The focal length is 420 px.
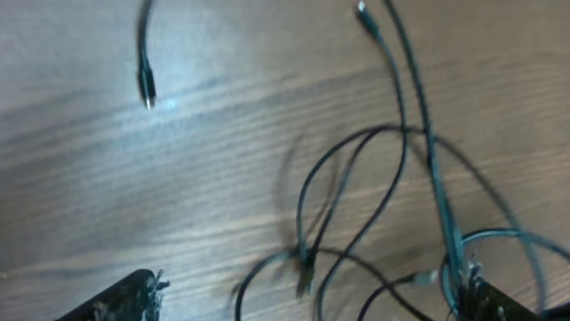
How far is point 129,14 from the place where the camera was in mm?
324

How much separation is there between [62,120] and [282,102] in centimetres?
17.0

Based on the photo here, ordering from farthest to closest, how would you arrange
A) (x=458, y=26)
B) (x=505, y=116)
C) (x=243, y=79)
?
(x=505, y=116) → (x=458, y=26) → (x=243, y=79)

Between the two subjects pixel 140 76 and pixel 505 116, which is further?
pixel 505 116

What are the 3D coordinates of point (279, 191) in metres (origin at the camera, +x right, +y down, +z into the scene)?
(-0.004, 0.027, 0.378)

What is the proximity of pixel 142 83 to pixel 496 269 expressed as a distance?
1.433 feet

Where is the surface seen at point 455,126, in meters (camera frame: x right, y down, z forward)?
(0.188, -0.037, 0.452)

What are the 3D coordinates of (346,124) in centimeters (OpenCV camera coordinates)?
(5.9, -3.5, 40.0)

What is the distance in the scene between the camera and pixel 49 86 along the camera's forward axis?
0.307 metres

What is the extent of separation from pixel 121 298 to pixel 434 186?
410 millimetres

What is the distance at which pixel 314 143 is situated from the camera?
0.389m

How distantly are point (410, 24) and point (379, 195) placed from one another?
0.588 ft

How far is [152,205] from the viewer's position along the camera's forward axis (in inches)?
13.31

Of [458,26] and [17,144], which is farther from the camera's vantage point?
[458,26]

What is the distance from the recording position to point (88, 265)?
12.73 inches

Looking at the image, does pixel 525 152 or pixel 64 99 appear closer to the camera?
pixel 64 99

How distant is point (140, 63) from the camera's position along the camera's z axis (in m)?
0.329

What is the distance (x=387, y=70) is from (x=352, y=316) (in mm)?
245

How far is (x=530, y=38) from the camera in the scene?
49.3 cm

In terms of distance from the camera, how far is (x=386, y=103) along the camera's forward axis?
0.416m

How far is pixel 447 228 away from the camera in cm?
45.4

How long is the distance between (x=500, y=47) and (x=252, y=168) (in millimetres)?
331

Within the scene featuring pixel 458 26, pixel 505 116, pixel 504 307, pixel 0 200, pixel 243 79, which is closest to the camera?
pixel 504 307
